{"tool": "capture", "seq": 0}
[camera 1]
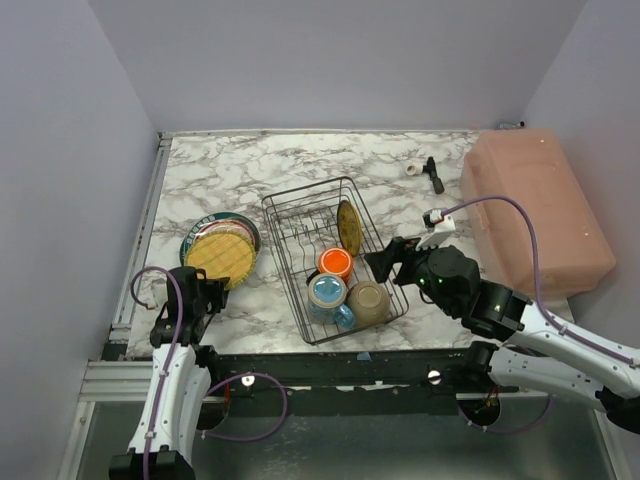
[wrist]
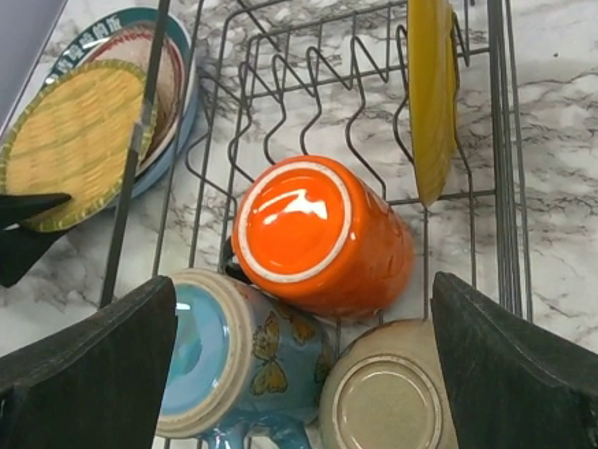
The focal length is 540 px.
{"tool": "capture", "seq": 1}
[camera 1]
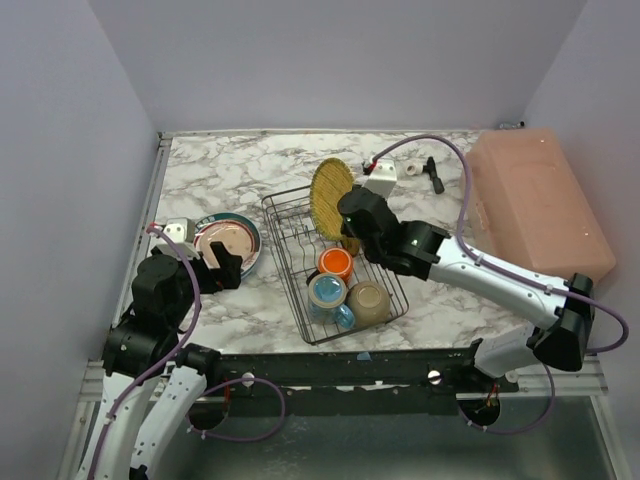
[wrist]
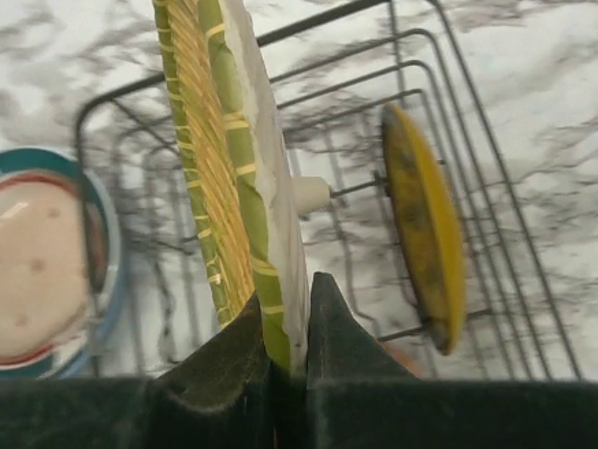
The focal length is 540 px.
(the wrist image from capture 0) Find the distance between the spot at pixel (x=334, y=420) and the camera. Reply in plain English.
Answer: Estimated at 276 mm.
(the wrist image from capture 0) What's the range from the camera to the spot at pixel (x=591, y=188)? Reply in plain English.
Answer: The camera is 331 mm from the spot at pixel (x=591, y=188).
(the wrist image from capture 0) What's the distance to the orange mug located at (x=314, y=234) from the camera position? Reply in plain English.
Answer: Roughly 289 mm.
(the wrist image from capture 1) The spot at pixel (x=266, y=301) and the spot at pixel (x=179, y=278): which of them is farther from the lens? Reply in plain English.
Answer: The spot at pixel (x=179, y=278) is further.
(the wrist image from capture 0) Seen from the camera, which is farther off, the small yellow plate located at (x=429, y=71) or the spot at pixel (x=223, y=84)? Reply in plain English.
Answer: The spot at pixel (x=223, y=84), I'd say.
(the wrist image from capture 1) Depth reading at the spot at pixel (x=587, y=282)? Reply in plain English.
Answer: About 351 mm from the camera.
